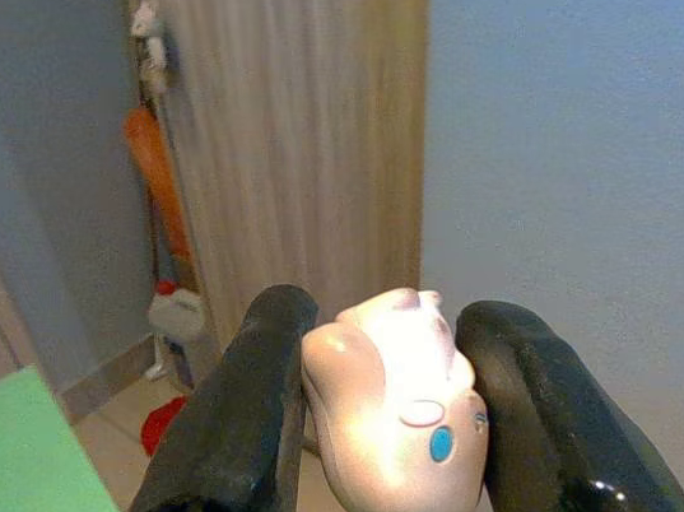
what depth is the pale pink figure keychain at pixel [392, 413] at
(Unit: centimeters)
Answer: Approximately 7.4 cm.
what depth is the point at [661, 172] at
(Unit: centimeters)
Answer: Approximately 28.1 cm.
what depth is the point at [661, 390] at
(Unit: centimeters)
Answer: Approximately 33.7 cm.
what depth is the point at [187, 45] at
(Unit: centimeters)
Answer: Approximately 68.6 cm.
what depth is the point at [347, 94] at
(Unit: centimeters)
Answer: Approximately 57.6 cm.
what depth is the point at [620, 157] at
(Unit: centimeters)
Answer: Approximately 29.0 cm.
